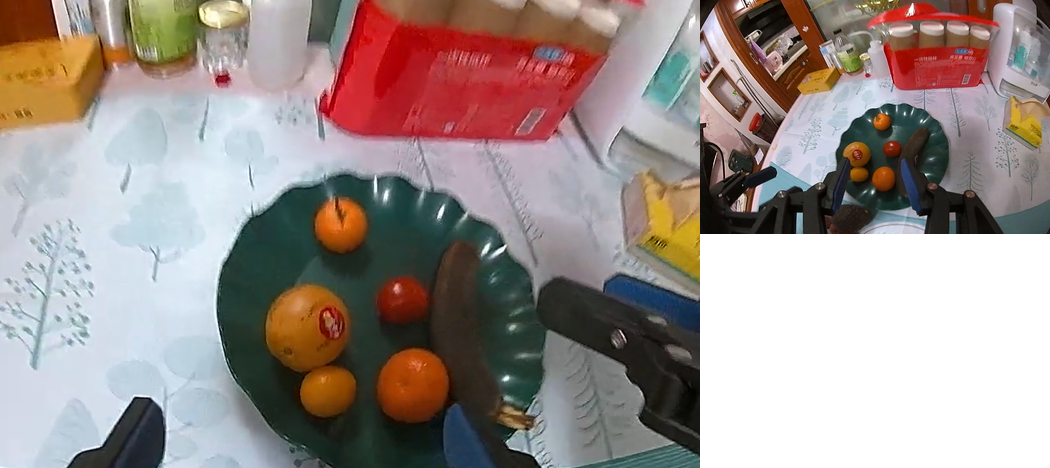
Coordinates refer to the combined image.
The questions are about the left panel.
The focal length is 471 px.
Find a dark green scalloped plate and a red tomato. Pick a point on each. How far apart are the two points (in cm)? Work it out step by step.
Dark green scalloped plate: pixel (499, 293), depth ≈ 34.3 cm
Red tomato: pixel (402, 300), depth ≈ 31.2 cm
Difference across the image ≈ 8.6 cm
Depth difference = 34.3 - 31.2 = 3.1 cm
Straight-line distance = √(difference across the image² + depth difference²) = √(8.6² + 3.1²) = 9.1 cm
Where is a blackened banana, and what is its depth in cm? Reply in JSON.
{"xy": [463, 332], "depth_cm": 29.9}
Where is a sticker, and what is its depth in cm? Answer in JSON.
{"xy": [332, 324], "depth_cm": 27.4}
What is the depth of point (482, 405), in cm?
27.4
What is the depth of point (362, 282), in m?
0.35
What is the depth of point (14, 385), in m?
0.28
